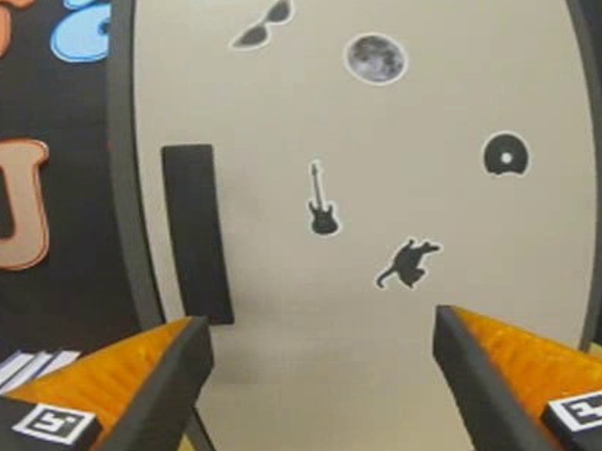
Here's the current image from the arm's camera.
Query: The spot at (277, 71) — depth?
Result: It's about 29.7 centimetres away.
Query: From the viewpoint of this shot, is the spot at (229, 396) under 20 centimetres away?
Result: No
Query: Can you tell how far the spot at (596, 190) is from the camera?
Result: Roughly 36.0 centimetres.
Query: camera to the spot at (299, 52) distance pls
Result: 29.8 centimetres.
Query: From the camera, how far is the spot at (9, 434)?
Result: The spot at (9, 434) sits about 7.0 centimetres away.
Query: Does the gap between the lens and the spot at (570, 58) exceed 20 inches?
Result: No
